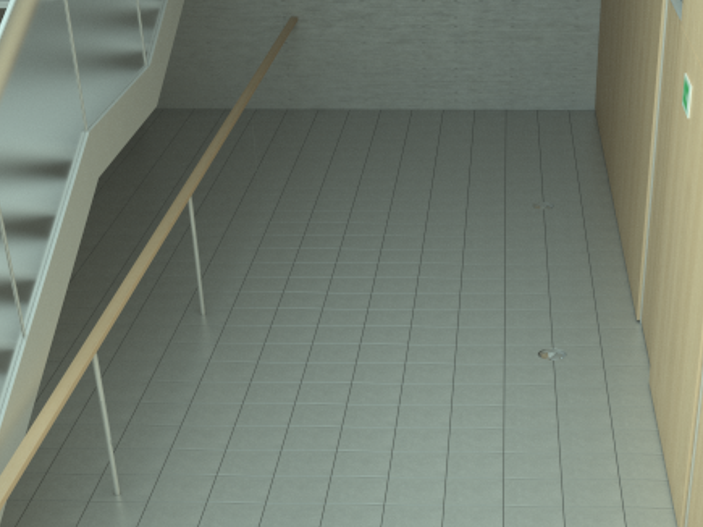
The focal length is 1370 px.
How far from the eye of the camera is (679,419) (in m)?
7.28

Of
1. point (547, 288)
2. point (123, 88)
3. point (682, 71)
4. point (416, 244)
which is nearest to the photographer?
point (682, 71)

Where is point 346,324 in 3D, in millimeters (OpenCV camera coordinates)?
(-37, 406, 9992)

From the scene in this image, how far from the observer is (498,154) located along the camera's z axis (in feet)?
45.7

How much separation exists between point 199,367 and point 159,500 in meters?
1.83

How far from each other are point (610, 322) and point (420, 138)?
5.03 metres

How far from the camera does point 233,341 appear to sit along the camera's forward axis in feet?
32.0

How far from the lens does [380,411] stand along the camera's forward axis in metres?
8.61

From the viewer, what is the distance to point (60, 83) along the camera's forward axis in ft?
25.2

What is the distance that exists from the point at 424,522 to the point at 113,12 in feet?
11.4

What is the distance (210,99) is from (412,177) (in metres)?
3.28

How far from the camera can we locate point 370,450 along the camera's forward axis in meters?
8.11

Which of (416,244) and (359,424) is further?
(416,244)

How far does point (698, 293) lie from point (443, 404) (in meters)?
2.24

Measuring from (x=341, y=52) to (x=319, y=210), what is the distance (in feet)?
11.4

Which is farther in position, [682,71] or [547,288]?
[547,288]

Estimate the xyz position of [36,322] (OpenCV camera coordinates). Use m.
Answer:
(-1.48, 0.29, 6.90)

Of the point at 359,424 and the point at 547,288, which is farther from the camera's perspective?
the point at 547,288

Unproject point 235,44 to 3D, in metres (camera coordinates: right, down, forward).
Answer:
(-1.14, -2.05, 15.60)

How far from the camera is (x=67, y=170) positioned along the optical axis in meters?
7.66

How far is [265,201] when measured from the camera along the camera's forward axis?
12.7m

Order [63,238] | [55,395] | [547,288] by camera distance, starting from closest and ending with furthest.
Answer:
[55,395] → [63,238] → [547,288]

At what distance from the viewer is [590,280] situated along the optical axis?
10.7m
